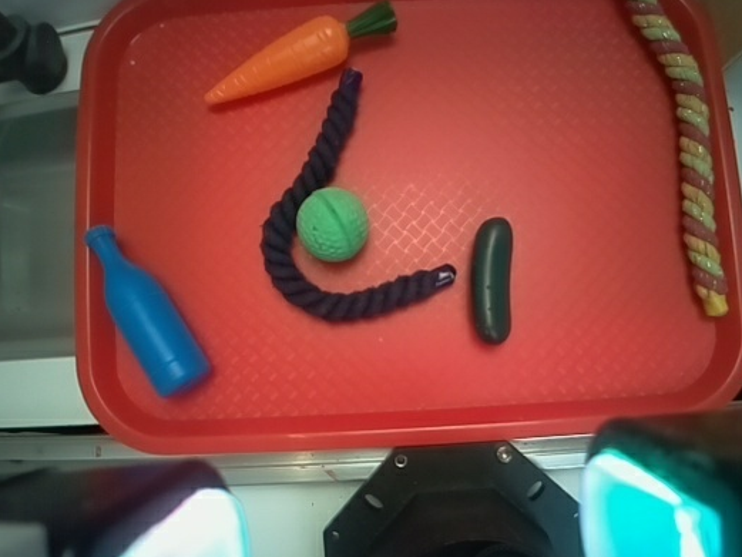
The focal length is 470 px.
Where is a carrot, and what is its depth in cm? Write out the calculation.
Location: (285, 57)
Edges: (207, 102), (392, 9)
Apparent span = sqrt((392 - 207)**2 + (102 - 9)**2) = 207 px
Real span ~ 12.7 cm
Distance = focal length * real span / apparent span = 470 * 12.7 / 207 = 28.8 cm
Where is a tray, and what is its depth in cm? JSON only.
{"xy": [556, 146], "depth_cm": 29.8}
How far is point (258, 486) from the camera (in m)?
0.276
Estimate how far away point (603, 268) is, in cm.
29.3
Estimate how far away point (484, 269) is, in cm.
27.2
